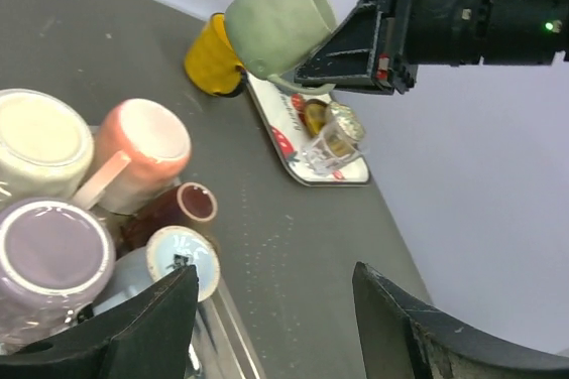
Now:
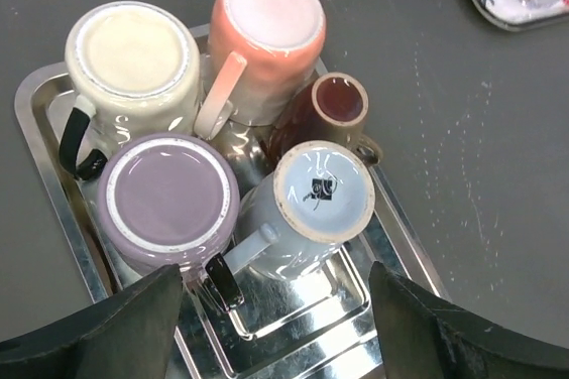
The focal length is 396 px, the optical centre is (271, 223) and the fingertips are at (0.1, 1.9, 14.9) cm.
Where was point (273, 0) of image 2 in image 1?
[155, 124]
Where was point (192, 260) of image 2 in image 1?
[70, 305]
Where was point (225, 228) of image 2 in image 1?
[101, 282]
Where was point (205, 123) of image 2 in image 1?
[84, 199]
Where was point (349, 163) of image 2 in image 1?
[202, 246]
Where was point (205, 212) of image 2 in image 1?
[85, 266]
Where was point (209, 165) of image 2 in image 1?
[94, 229]
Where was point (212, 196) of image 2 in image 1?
[93, 254]
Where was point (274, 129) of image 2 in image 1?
[134, 219]
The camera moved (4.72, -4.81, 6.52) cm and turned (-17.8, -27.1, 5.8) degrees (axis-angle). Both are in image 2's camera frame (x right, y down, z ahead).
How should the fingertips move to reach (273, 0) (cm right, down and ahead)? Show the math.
In image 1: (155, 124)
Lens distortion: small
With the camera's turn undone = (155, 124) rotated by (17.8, 27.1, -5.8) degrees = (328, -14)
Shift in x = 328 − 273 = 55 px
Pixels from centre = 328 − 271 = 57 px
Depth = (focal length × move right − pixels from centre × move ahead) ÷ shift = (396 × 4.72 − 57 × 6.52) ÷ 55 = (1869.12 − 371.64) ÷ 55 = 1497.48 ÷ 55 = 27.2 cm
Right of the camera ≈ 0.2 cm
Down from the camera ≈ -15.5 cm
Offset = (right, down, depth) − fingertips = (0.2, -15.5, 27.2) − (0.1, 1.9, 14.9) = (0.1, -17.4, 12.3) cm
Between the fingers? no
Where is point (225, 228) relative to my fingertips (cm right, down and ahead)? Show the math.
In image 1: (101, 282)
Lens distortion: small
With the camera's turn undone = (101, 282) rotated by (17.8, 27.1, -5.8) degrees = (299, 163)
Shift in x = 299 − 225 = 74 px
Pixels from centre = 299 − 271 = 28 px
Depth = (focal length × move right − pixels from centre × move ahead) ÷ shift = (396 × 4.72 − 28 × 6.52) ÷ 74 = (1869.12 − 182.56) ÷ 74 = 1686.56 ÷ 74 = 22.8 cm
Right of the camera = (x − centre x) × depth ÷ focal length = (225 − 271) × 22.8 ÷ 396 = -2.6 cm
Down from the camera = (y − centre y) × depth ÷ focal length = (228 − 223) × 22.8 ÷ 396 = 0.3 cm
Offset = (right, down, depth) − fingertips = (-2.6, 0.3, 22.8) − (0.1, 1.9, 14.9) = (-2.7, -1.6, 7.9) cm
Between the fingers? no
